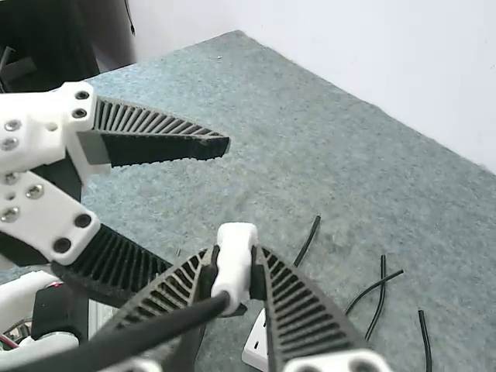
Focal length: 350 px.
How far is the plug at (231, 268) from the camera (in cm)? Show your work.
Physical span: about 1.1 cm
Opposite edges: (217, 267), (250, 270)
Apparent span = sqrt((250 - 217)^2 + (270 - 267)^2) = 33 px
Distance from the camera = focal length * physical span / apparent span = 350 * 1.1 / 33 = 11.7 cm
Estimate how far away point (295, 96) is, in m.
0.598
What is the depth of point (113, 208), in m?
0.428
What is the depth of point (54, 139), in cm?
12.4
